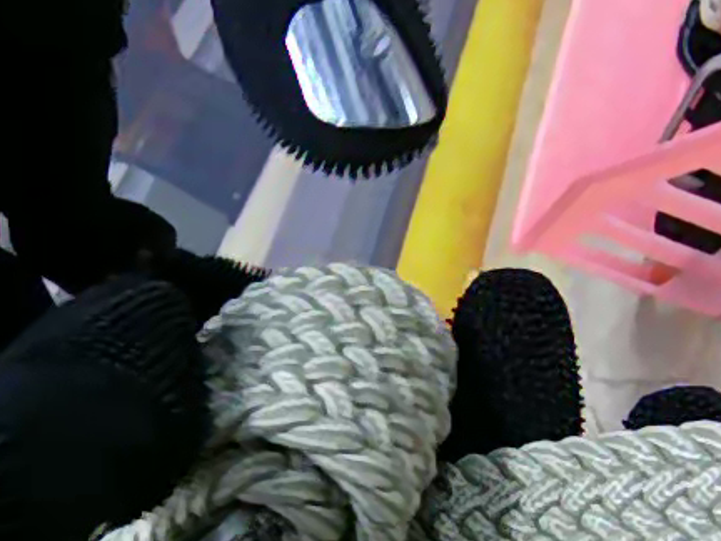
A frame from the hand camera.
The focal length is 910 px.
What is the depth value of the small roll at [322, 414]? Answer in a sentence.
The small roll at [322, 414] has a depth from the camera of 9.9 cm.

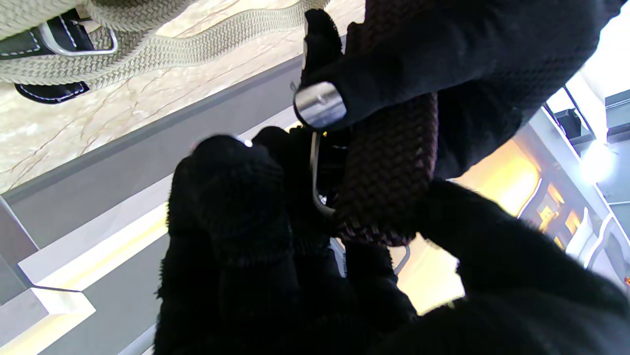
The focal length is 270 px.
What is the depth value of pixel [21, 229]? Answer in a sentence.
Pixel [21, 229] has a depth from the camera of 31.8 cm.

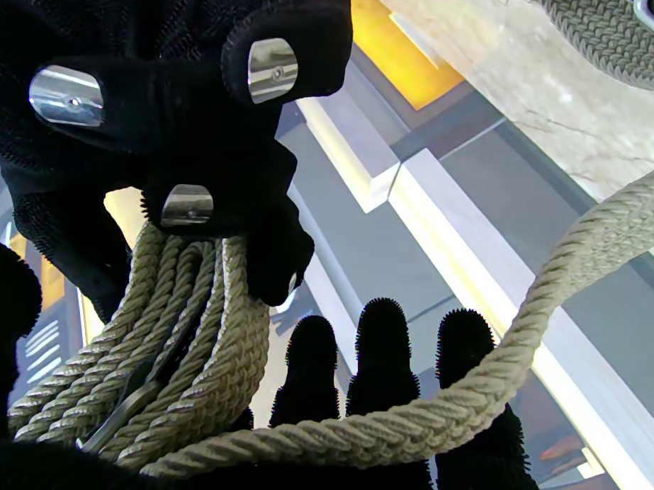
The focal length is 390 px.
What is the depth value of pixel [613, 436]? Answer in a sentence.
Pixel [613, 436] has a depth from the camera of 31.8 cm.

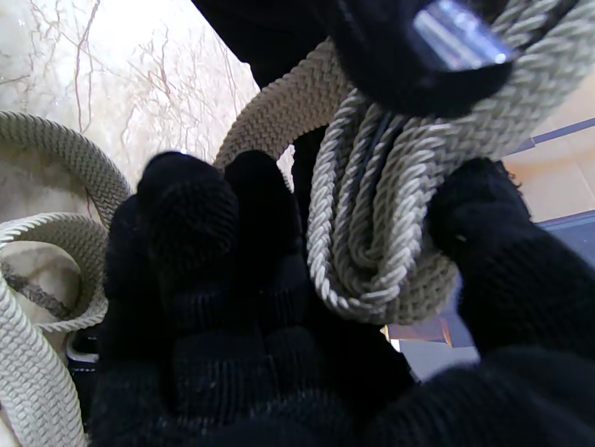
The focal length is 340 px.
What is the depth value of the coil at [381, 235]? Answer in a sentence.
The coil at [381, 235] has a depth from the camera of 8.9 cm.

